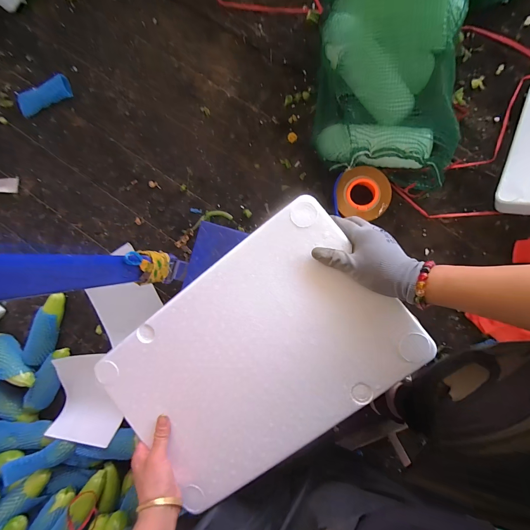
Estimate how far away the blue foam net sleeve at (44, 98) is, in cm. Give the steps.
Edges: (18, 107), (70, 83)
True size ≈ 17.2 cm
Size in pixels = √((70 − 18)² + (107 − 83)²) = 57 px
Focal length ≈ 270 px
Depth = focal length × true size ÷ size in pixels = 270 × 17.2 ÷ 57 = 81.5 cm
